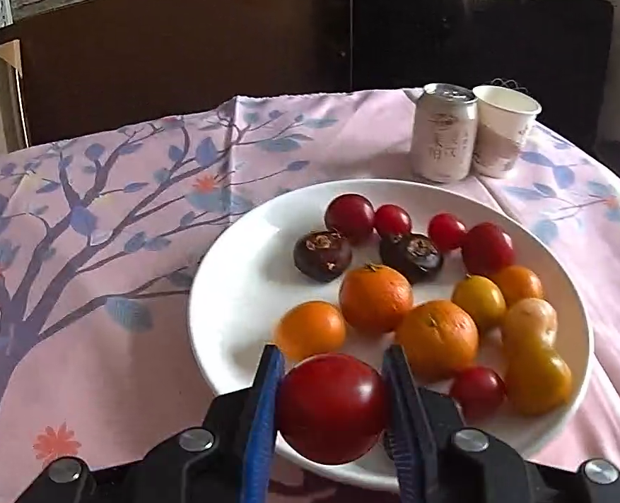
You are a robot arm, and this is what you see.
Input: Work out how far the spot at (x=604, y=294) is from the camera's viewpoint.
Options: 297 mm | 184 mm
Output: 297 mm
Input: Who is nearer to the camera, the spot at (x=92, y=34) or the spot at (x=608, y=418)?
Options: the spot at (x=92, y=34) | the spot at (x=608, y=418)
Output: the spot at (x=608, y=418)
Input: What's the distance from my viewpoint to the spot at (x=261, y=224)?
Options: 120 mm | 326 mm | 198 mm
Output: 326 mm
